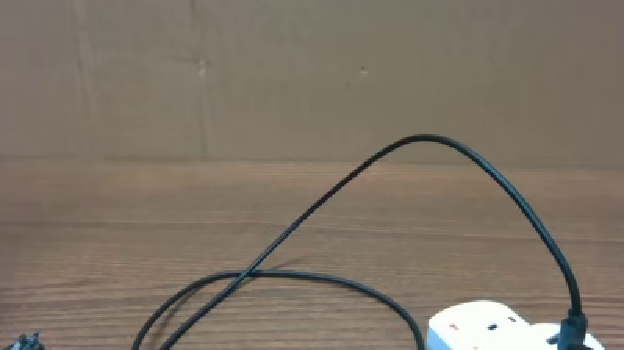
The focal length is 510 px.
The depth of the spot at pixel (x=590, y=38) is 55.9 cm.
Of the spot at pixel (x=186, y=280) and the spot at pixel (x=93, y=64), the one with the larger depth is the spot at pixel (x=93, y=64).
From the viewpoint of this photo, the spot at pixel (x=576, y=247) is 45.5 cm away.
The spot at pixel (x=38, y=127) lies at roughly 64.9 cm from the camera.
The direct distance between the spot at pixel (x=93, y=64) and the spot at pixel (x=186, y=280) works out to 33.3 cm.
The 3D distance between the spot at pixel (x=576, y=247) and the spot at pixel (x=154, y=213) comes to 40.8 cm.
